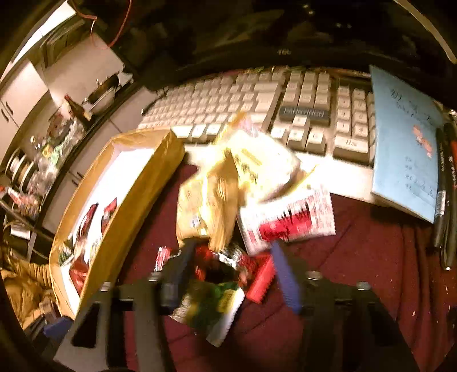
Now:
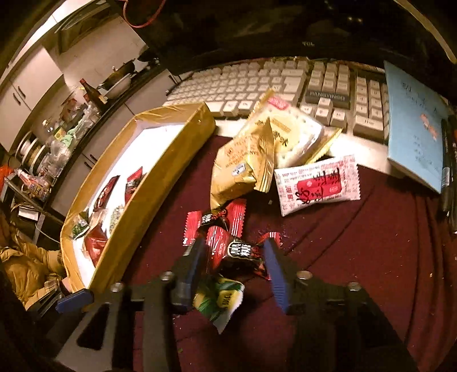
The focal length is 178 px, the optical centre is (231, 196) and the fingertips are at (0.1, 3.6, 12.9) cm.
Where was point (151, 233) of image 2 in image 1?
[126, 270]
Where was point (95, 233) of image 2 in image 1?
[77, 265]
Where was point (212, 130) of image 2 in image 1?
[181, 157]
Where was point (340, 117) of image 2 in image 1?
[317, 139]
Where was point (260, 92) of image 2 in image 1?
[230, 112]
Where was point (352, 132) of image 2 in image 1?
[332, 155]
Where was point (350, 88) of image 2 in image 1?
[330, 101]
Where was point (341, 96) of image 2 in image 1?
[320, 111]
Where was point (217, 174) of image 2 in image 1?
[179, 217]
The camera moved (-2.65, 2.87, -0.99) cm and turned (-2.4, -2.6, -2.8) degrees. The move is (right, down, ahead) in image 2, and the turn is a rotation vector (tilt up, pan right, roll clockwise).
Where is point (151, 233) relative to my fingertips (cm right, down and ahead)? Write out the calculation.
Same point in image 1: (126, 270)
Lens distortion: too large to triangulate
Depth ~ 18.7 cm
Right of the camera ~ -9.2 cm
Down from the camera ~ 4.3 cm
Offset = (right, down, depth) - fingertips = (-9.2, 4.3, 18.7) - (0.1, 3.6, 12.9) = (-9.3, 0.7, 5.8) cm
If I closed now, would that point be between the fingertips? no
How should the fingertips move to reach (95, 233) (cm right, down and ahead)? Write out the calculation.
Same point in image 1: (77, 265)
Lens distortion: too large to triangulate
Depth ~ 20.1 cm
Right of the camera ~ -20.1 cm
Down from the camera ~ 5.6 cm
Offset = (right, down, depth) - fingertips = (-20.1, 5.6, 20.1) - (0.1, 3.6, 12.9) = (-20.2, 2.0, 7.2) cm
If I closed now, would that point be between the fingertips? no
